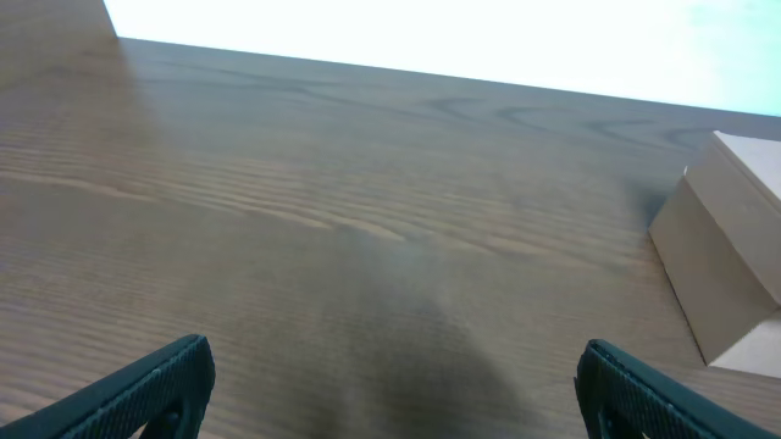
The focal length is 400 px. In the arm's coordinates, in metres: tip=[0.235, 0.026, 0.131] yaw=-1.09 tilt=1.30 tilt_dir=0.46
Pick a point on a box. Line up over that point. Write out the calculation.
Box: pixel (714, 231)
Where the gripper would land: below the image
Error right in the image ≈ 0.222 m
Error up in the image ≈ 0.145 m
Image right, in the arm's axes = (cos(yaw), sin(yaw)) = (cos(-1.09), sin(-1.09)) = (0.462, -0.887)
Image up, in the arm's axes = (-sin(yaw), cos(yaw)) = (0.887, 0.462)
Move = error right × image right + error up × image up = 0.222 × (0.462, -0.887) + 0.145 × (0.887, 0.462) = (0.231, -0.130) m
Target = tip + move = (0.235, 0.026) + (0.231, -0.130) = (0.466, -0.104) m
Distance to move = √(0.231² + (-0.130)²) = 0.265 m
Already lined up (within 0.02 m)? 0.265 ≥ 0.02, so no
